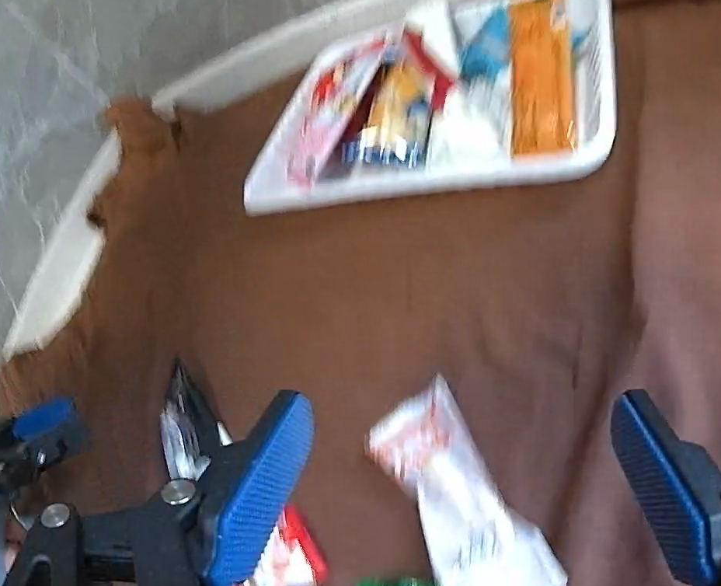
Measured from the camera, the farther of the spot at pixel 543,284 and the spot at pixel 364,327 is the spot at pixel 364,327.
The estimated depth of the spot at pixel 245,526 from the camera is 7.8 cm.
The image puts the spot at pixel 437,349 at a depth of 24.2 cm.
